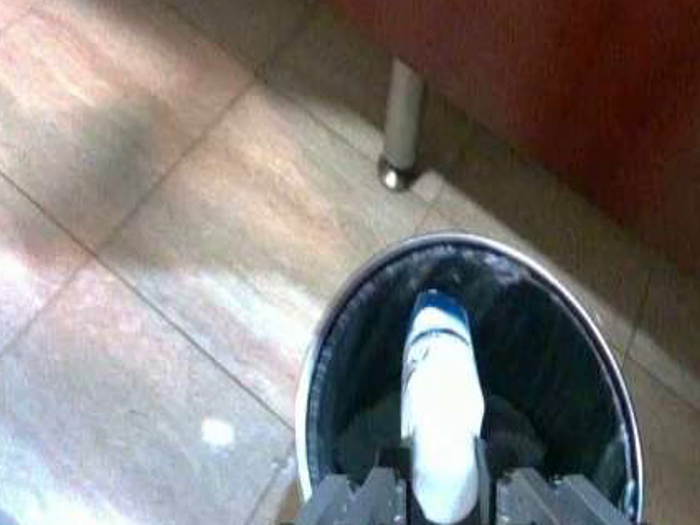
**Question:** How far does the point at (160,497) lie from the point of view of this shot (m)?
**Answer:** 0.57 m or so.

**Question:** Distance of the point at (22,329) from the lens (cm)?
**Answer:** About 64 cm from the camera.

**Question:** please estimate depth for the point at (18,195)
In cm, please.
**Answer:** 71 cm, roughly.

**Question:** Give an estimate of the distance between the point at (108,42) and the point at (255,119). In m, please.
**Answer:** My estimate is 0.23 m.

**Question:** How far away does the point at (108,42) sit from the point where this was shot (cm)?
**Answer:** I'd estimate 83 cm.

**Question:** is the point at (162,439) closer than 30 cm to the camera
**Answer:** no

